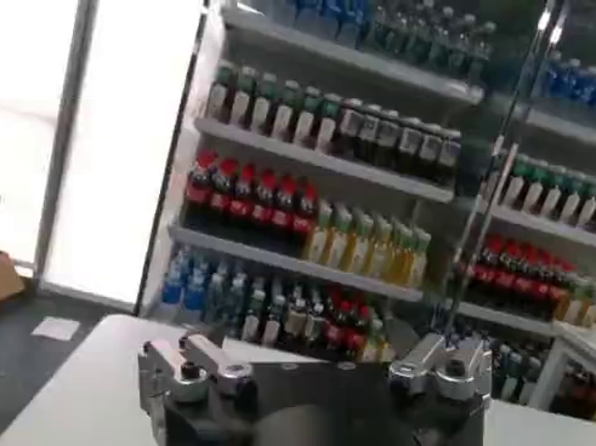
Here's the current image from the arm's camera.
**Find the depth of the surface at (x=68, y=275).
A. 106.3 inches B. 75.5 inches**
B

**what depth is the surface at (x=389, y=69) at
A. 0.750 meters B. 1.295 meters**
B

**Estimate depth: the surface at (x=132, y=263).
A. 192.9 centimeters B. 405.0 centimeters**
A

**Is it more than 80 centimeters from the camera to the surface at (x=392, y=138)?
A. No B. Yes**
B

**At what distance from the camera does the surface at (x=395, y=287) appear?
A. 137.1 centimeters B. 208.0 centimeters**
A

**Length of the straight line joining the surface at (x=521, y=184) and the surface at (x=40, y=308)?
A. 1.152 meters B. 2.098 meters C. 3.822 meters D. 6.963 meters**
B

